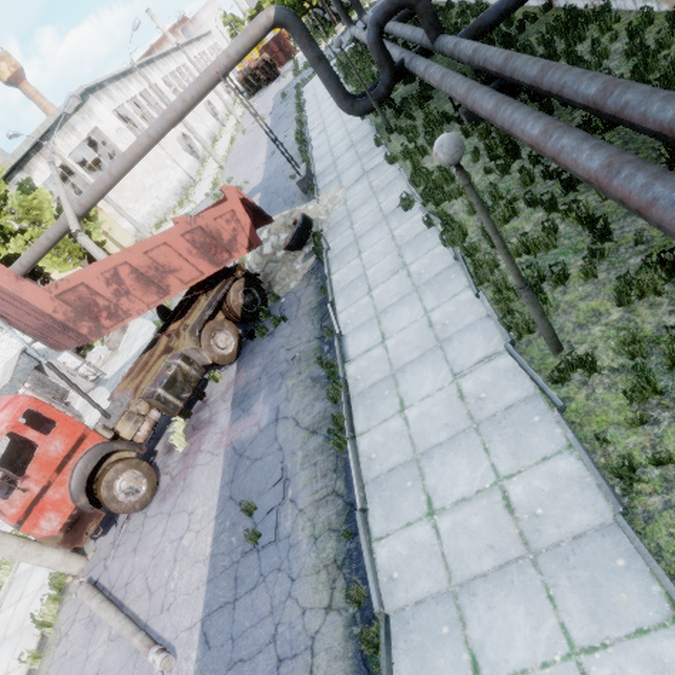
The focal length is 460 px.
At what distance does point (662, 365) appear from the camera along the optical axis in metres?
5.32

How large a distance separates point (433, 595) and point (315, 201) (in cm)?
1505

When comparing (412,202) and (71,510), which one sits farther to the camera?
(412,202)

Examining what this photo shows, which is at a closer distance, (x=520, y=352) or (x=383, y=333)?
(x=520, y=352)

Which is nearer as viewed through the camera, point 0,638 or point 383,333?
point 383,333

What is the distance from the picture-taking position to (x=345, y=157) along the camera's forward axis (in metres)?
19.1

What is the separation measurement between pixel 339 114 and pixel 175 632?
2407 cm

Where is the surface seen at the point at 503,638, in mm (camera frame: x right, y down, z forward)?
(1726, 3132, 4446)

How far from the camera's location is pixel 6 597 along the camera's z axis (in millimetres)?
12523

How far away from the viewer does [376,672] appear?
500 cm

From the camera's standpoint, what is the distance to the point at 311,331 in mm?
11407

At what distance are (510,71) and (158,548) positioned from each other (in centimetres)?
1321

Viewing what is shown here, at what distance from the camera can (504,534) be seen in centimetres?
512

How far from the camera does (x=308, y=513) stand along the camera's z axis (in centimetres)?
737

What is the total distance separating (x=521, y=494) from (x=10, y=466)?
12.0 meters

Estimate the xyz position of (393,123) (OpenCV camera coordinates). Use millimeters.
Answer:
(2172, -8069, 17985)

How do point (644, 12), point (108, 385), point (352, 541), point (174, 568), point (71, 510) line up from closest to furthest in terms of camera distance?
point (352, 541) → point (174, 568) → point (71, 510) → point (644, 12) → point (108, 385)

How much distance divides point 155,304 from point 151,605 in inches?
262

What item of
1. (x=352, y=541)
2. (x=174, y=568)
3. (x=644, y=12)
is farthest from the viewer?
(x=644, y=12)

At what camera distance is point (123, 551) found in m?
10.2

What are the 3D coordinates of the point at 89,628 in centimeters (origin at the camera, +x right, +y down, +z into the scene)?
(-512, 603, 910)

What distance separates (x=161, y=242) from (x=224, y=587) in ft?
26.7

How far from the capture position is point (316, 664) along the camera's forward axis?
5524mm
